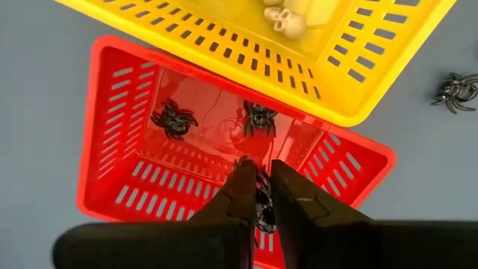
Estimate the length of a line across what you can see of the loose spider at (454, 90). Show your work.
True span ~ 2.7 cm
Endpoints: (454, 113), (455, 72)
Span in pixels = sqrt((455 - 454)**2 + (113 - 72)**2) = 41 px
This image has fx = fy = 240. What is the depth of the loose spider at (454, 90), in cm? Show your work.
Depth = focal length * true span / span in pixels = 240 * 2.7 / 41 = 15.8 cm
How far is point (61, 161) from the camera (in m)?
0.206
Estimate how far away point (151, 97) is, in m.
0.170
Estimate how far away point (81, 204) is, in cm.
14.6
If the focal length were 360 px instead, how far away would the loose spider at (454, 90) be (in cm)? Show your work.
Depth = focal length * true span / span in pixels = 360 * 2.7 / 41 = 23.7 cm
